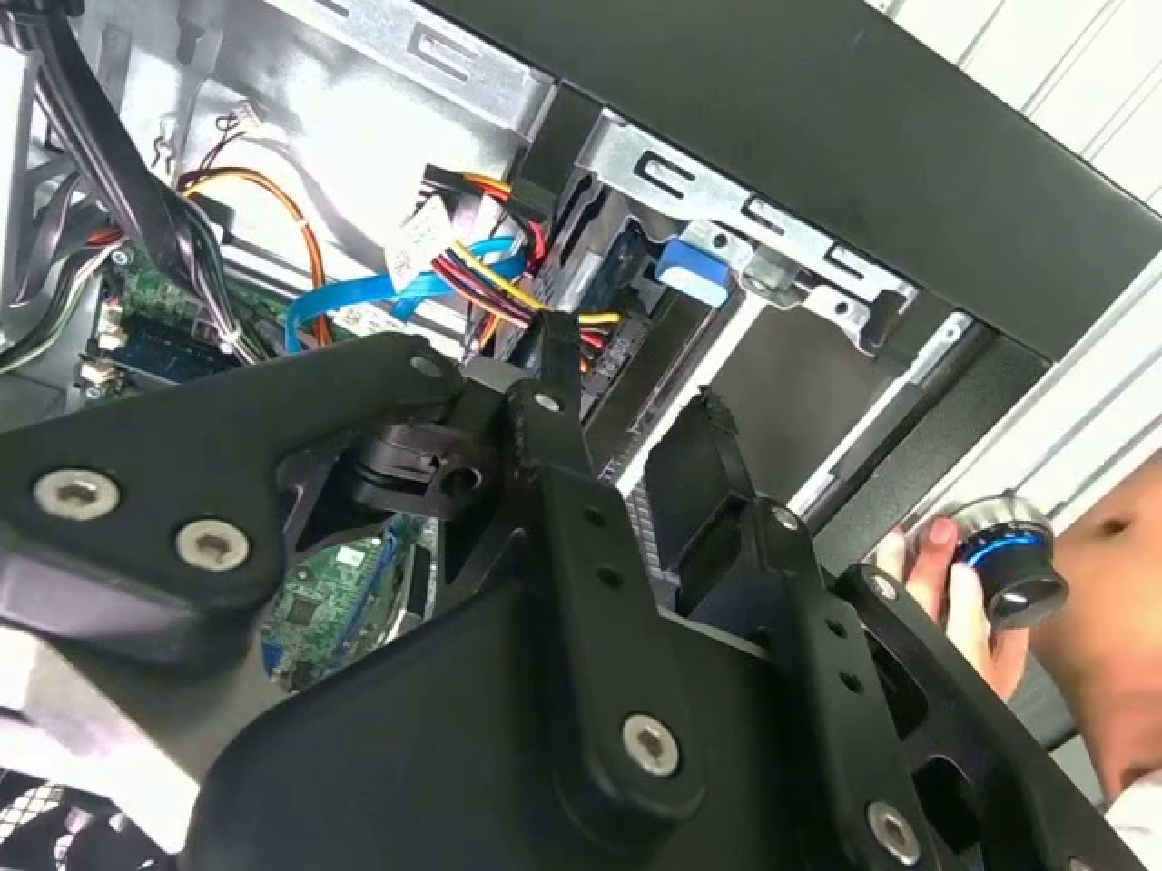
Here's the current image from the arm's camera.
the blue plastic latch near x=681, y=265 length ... 1.7 cm
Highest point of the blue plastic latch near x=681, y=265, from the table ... 16.3 cm
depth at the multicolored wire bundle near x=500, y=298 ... 17.2 cm
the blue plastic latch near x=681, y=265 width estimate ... 1.0 cm
